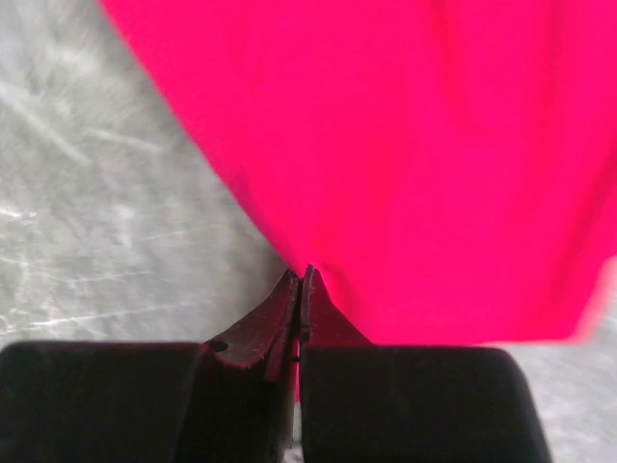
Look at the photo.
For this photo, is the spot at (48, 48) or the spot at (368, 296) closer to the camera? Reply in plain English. Should be the spot at (48, 48).
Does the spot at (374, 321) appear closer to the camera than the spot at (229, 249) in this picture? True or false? false
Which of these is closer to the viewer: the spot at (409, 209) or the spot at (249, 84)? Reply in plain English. That would be the spot at (249, 84).
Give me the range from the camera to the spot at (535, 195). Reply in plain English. 22.3 centimetres or so.
